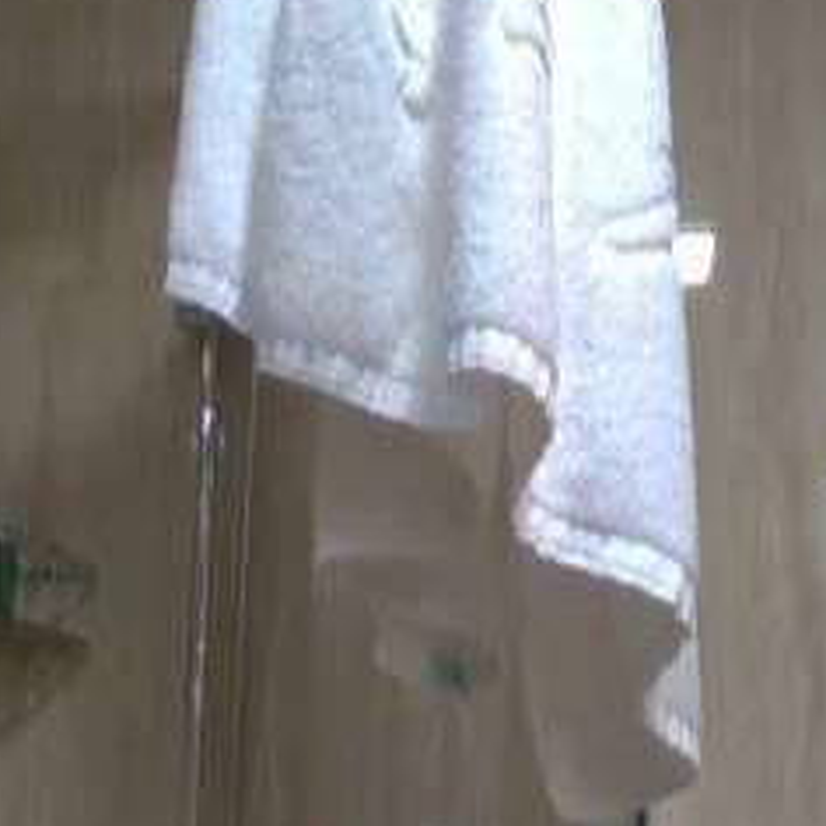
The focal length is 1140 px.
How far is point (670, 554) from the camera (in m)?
0.53
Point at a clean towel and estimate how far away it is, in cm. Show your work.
Position in the image: (432, 120)
Opposite edges: (171, 257), (674, 229)
Size in pixels = √((674 − 171)² + (257 − 229)²) = 504 px
Actual size ≈ 26.6 cm
Depth = focal length × actual size / size in pixels = 1140 × 26.6 / 504 = 60.2 cm
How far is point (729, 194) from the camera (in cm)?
135.9
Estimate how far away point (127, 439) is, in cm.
149.1
